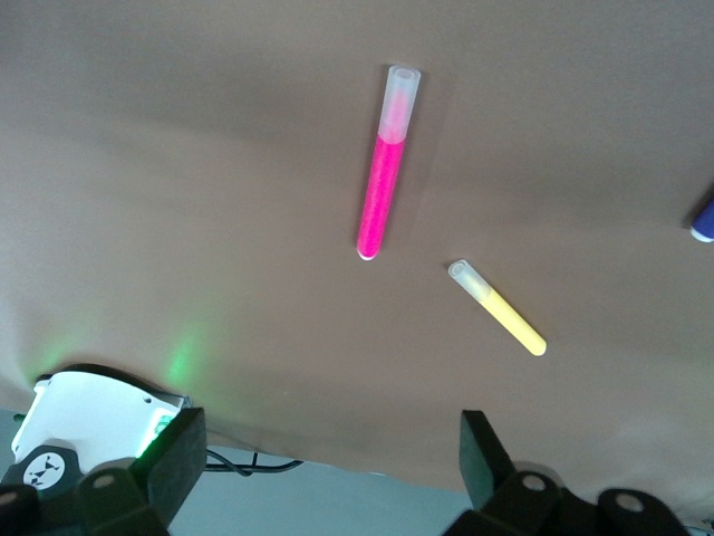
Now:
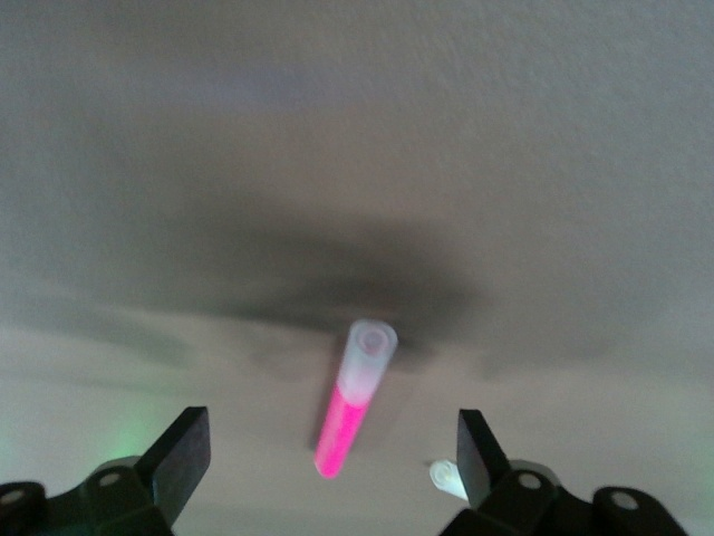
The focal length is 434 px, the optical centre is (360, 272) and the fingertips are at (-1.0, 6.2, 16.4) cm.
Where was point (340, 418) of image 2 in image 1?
[381, 165]
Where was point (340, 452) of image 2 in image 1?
[380, 214]
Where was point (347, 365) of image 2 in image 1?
[386, 103]
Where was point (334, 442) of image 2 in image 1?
[374, 199]
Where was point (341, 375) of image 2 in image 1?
[382, 120]
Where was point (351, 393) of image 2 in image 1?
[389, 131]
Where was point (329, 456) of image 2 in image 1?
[370, 220]
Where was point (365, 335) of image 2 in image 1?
[399, 73]
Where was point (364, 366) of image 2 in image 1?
[399, 90]
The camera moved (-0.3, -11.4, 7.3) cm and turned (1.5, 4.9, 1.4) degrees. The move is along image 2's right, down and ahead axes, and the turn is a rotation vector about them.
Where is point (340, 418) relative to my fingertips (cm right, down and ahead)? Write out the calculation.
Match in image 1: (381, 165)
Lens distortion: small
With the camera's turn undone = (381, 165) rotated by (-1.5, -4.9, -1.4) degrees = (341, 177)
Parallax in y = 177 − 418 = -241 px
Pixels from centre = 177 − 272 = -95 px
Depth = (focal length × move down − pixels from centre × move ahead) / parallax = (434 × (-11.4) − (-95) × 7.3) / (-241) = (-4947.6 − (-693.5)) / (-241) = -4254.1 / (-241) = 17.7 cm
Right of the camera = (x − centre x) × depth / focal length = (340 − 360) × 17.7 / 434 = -0.8 cm
Down from the camera = (y − centre y) × depth / focal length = (418 − 272) × 17.7 / 434 = 6.0 cm
Offset = (right, down, depth) − fingertips = (-0.8, 6.0, 17.7) − (-1.0, 6.2, 16.4) = (0.2, -0.2, 1.3) cm
Between the fingers? maybe
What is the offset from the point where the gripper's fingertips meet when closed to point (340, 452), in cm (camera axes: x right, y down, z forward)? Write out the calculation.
Match in image 1: (380, 214)
Lens distortion: small
With the camera's turn undone = (380, 214) rotated by (-1.5, -4.9, -1.4) degrees = (342, 226)
Parallax in y = 226 − 452 = -226 px
Pixels from centre = 226 − 272 = -46 px
Depth = (focal length × move down − pixels from centre × move ahead) / parallax = (434 × (-11.4) − (-46) × 7.3) / (-226) = (-4947.6 − (-335.8)) / (-226) = -4611.8 / (-226) = 20.4 cm
Right of the camera = (x − centre x) × depth / focal length = (340 − 360) × 20.4 / 434 = -0.9 cm
Down from the camera = (y − centre y) × depth / focal length = (452 − 272) × 20.4 / 434 = 8.5 cm
Offset = (right, down, depth) − fingertips = (-0.9, 8.5, 20.4) − (-1.0, 6.2, 16.4) = (0.1, 2.3, 4.0) cm
Between the fingers? no
